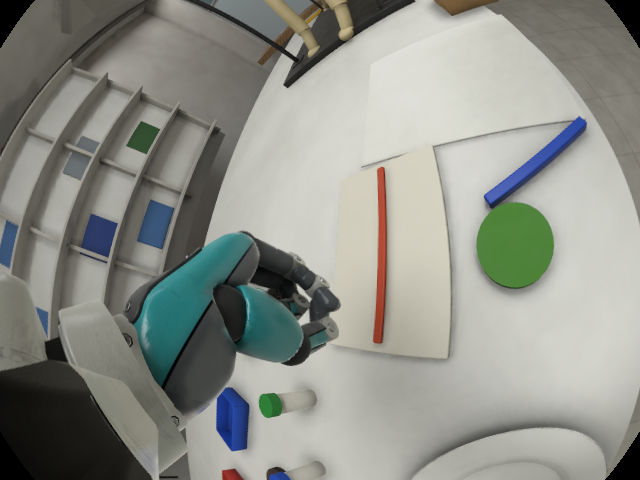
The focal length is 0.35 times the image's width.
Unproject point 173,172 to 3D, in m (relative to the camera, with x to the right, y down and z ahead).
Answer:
(-0.984, -0.453, 1.241)

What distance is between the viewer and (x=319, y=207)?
1.129ft

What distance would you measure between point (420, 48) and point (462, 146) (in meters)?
0.253

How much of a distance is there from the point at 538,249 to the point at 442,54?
0.324 metres

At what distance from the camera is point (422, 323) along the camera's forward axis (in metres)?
0.174

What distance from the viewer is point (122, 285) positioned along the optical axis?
944 millimetres

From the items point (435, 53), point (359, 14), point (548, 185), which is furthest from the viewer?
point (359, 14)

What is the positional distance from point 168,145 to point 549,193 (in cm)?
176.9

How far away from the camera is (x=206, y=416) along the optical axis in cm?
46.5

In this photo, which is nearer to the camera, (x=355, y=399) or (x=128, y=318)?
(x=128, y=318)

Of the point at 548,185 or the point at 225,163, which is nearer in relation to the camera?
the point at 548,185

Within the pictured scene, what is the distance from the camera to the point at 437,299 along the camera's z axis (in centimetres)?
17.1

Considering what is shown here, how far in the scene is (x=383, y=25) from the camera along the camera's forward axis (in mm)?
388

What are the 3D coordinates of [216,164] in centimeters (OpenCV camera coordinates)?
(-108.6, -79.2, 209.6)

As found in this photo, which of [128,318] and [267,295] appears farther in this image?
[267,295]

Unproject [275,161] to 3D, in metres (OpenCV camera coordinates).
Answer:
(-0.112, -0.198, 0.536)

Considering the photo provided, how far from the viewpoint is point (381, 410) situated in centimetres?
17.4

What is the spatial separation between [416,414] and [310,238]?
0.269 m

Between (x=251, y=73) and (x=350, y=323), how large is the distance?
3476 millimetres

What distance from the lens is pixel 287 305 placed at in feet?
0.295

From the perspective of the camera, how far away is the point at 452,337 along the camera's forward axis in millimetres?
156

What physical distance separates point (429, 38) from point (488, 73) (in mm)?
179

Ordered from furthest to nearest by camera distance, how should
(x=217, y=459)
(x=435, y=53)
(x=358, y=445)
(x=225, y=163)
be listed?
(x=225, y=163)
(x=217, y=459)
(x=435, y=53)
(x=358, y=445)
